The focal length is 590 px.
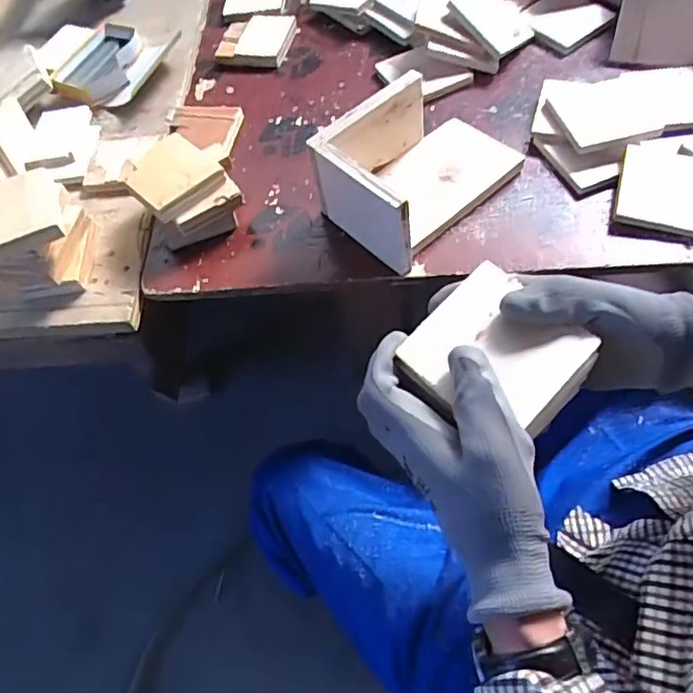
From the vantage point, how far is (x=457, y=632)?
19.06 inches

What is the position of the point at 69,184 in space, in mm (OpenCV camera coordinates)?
(-317, -185, 673)

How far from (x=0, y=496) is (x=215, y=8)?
3.814ft

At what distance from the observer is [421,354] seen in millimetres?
369

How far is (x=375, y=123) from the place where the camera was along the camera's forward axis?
59.4 centimetres

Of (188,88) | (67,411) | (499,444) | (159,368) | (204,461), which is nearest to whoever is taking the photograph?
(499,444)

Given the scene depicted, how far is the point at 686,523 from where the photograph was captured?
0.369 m

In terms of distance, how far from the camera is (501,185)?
2.033 feet

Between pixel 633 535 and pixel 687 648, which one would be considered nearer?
pixel 687 648

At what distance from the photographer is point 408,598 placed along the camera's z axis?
50.9 cm

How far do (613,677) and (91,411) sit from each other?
1.282 metres

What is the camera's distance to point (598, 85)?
2.170 feet

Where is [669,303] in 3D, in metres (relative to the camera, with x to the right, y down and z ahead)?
(0.205, -0.027, 0.374)

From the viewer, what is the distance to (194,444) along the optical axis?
151.5 centimetres

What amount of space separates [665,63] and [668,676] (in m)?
0.648

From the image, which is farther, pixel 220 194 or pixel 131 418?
pixel 131 418

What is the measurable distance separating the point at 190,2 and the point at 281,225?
1.453 ft

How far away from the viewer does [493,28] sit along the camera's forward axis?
797 mm

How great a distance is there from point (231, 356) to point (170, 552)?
0.668 meters

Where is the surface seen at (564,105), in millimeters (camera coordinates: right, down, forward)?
(249, -275, 671)

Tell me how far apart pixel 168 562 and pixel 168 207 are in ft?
4.022

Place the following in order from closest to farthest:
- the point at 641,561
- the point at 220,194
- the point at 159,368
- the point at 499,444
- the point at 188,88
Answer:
1. the point at 499,444
2. the point at 641,561
3. the point at 220,194
4. the point at 188,88
5. the point at 159,368

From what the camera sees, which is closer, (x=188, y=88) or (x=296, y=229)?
(x=296, y=229)
